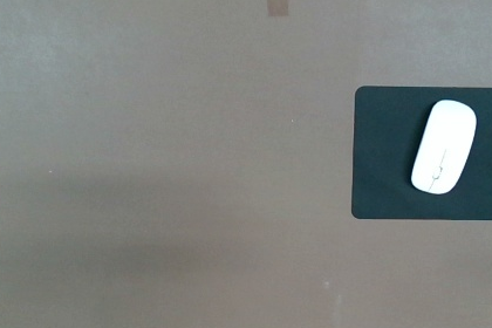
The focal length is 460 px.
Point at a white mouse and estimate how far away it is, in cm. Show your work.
Position in the image: (452, 121)
Edge pixels: (431, 192), (459, 102)
Size in pixels = sqrt((459 - 431)**2 + (192 - 102)**2) = 94 px
True size ~ 11.0 cm
Distance = focal length * true size / size in pixels = 460 * 11.0 / 94 = 53.8 cm
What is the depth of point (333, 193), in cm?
56.7
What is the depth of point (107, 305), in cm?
59.8
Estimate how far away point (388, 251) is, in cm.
58.0
